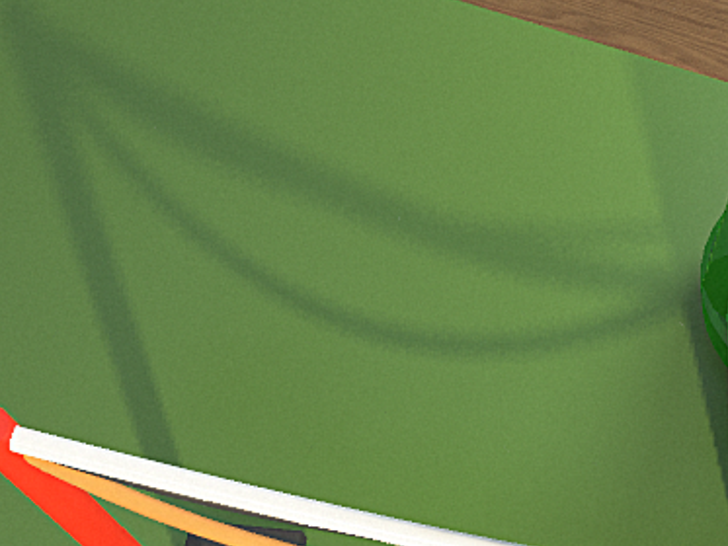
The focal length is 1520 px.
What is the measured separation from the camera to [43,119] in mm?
996

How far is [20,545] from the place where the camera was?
2.765 feet

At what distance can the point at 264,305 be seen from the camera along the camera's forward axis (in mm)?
886

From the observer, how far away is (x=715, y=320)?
2.552ft

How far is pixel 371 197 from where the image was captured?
0.91 m

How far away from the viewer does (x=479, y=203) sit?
0.89 meters

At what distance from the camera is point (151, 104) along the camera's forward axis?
3.224 feet
